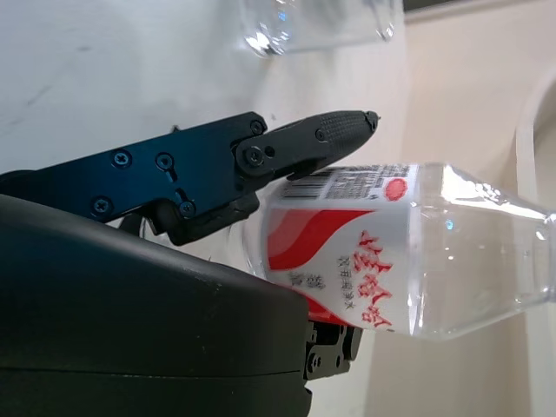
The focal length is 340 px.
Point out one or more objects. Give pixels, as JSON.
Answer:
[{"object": "cup", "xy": [317, 21]}, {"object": "bottle", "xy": [392, 253]}]

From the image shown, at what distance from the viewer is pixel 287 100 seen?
0.278m

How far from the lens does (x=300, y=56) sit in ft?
0.967

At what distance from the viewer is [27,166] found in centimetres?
11.2
